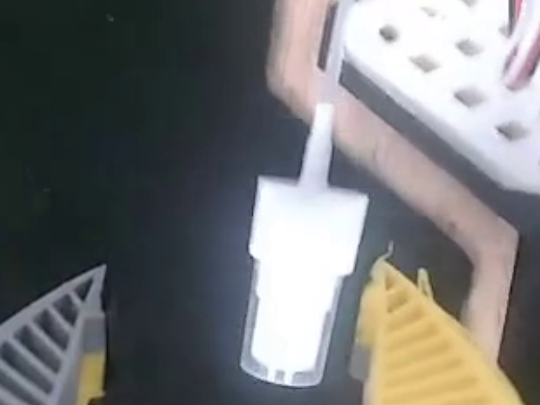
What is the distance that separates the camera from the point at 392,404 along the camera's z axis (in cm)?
10.3

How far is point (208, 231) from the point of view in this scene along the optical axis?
0.189 metres

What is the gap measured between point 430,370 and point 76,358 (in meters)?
0.048

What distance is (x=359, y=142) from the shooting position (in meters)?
0.190

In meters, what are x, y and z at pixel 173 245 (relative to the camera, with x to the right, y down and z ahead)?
(-0.023, 0.010, 0.189)

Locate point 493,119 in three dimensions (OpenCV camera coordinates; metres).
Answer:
(0.047, -0.018, 0.172)

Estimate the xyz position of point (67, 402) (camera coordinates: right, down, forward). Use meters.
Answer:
(-0.027, 0.026, 0.104)

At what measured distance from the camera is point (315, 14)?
0.621ft

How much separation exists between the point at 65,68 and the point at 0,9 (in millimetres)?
22

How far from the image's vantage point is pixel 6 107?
0.189m

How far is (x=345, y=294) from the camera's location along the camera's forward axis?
0.624 ft

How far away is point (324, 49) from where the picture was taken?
190 millimetres

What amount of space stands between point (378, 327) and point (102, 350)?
0.041 metres

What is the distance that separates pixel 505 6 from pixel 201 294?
0.093 m

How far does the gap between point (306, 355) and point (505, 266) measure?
0.172 ft

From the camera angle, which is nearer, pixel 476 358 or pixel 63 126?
pixel 476 358

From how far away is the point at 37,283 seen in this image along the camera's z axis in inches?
7.42

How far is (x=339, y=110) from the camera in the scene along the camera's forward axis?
0.190m

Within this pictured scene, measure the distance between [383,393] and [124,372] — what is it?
0.322ft

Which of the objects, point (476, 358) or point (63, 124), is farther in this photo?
point (63, 124)
